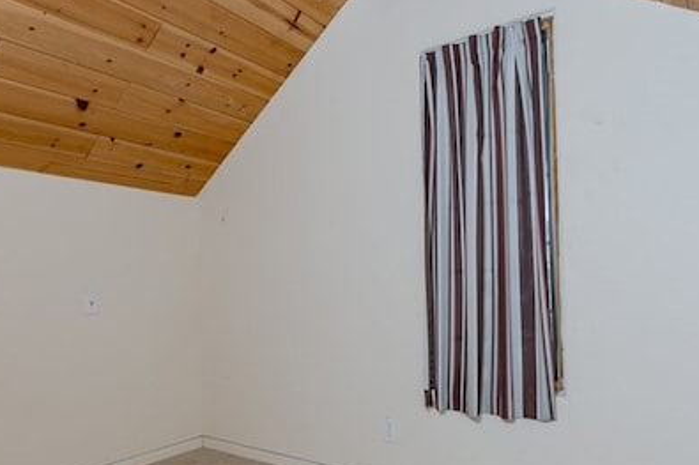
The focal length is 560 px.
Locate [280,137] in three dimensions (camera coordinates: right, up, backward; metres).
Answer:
(-0.37, 0.51, -3.13)

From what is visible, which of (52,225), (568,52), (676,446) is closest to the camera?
(676,446)

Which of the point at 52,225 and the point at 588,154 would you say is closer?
the point at 588,154

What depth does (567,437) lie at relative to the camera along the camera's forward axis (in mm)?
2092

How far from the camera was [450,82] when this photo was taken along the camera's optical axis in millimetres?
2499

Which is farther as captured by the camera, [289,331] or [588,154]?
[289,331]

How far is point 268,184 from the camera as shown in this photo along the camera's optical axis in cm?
318

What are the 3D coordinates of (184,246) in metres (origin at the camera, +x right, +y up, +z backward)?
(-1.00, -0.10, -3.47)

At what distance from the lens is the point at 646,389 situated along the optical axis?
1.94m

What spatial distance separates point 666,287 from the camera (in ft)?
6.36

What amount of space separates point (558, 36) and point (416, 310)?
1.27 meters

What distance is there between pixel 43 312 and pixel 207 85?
1372mm

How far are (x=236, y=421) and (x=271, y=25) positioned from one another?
2.16 metres

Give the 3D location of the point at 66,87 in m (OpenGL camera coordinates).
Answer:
(-1.18, 0.60, -2.47)

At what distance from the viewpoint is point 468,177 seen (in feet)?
7.87

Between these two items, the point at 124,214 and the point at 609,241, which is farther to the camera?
the point at 124,214

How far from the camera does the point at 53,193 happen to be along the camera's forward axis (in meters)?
2.88

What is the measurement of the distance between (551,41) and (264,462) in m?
2.53

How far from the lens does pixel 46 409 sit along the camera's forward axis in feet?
8.97

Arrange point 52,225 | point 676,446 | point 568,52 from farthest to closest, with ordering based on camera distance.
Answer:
point 52,225
point 568,52
point 676,446

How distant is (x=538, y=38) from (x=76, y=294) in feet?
8.19

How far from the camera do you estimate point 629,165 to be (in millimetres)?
2051

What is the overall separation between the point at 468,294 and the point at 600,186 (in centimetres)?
67
